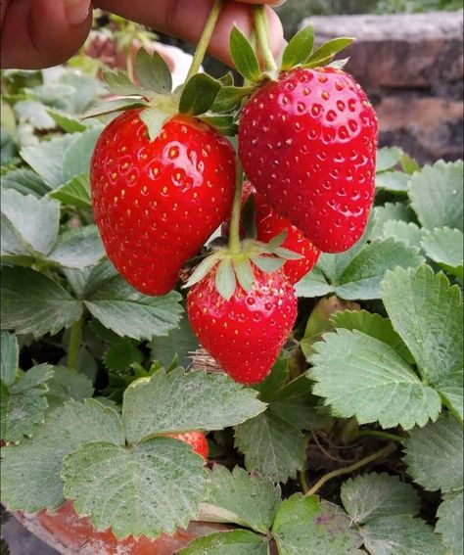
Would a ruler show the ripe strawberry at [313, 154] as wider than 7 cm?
no
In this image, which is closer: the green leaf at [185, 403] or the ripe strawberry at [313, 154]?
the ripe strawberry
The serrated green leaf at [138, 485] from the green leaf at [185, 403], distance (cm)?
3.1 cm
